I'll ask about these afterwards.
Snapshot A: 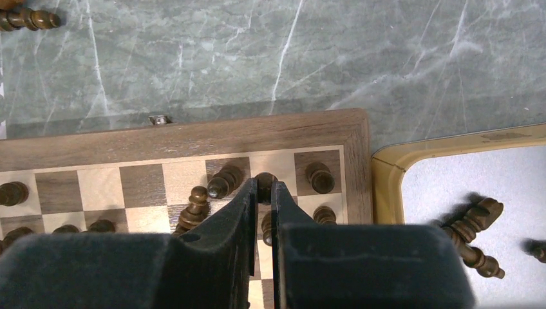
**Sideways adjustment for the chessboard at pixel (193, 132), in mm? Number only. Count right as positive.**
-52

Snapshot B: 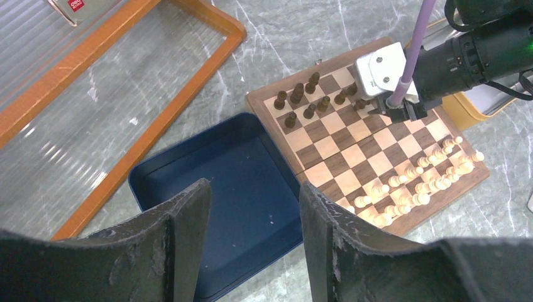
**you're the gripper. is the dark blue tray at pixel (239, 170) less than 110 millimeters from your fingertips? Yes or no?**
No

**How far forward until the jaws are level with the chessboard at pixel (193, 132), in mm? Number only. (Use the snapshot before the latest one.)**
52

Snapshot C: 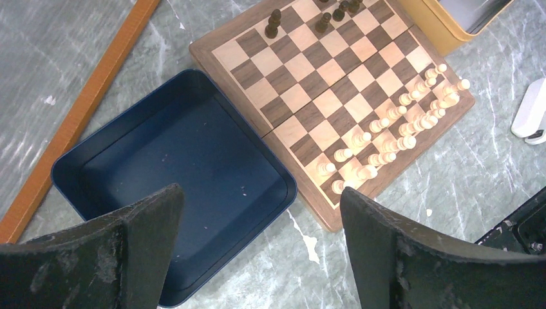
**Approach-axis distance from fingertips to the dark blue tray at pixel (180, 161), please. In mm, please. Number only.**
125

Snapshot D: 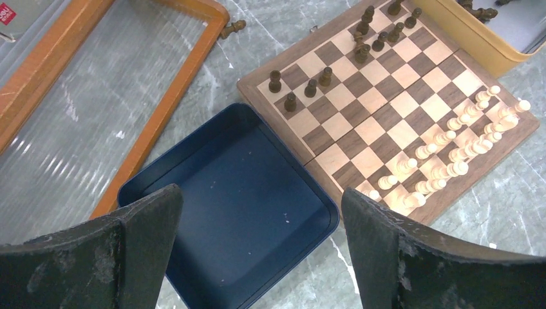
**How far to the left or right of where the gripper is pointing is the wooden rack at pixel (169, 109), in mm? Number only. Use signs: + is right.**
-131

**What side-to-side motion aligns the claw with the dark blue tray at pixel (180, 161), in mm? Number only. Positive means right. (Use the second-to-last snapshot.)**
-106

